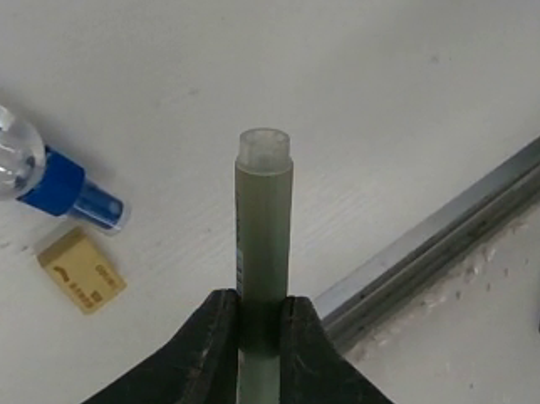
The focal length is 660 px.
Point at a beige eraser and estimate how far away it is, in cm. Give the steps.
Pixel: (74, 262)
Opposite edges: (57, 242), (107, 303)
Span in the image = sqrt((107 - 57)**2 + (303 - 242)**2) = 79 px
Real span ~ 3.4 cm
Distance = focal length * real span / span in the image = 660 * 3.4 / 79 = 28.4 cm
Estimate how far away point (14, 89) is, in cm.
24.1
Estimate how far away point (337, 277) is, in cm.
37.5
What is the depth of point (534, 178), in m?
0.444
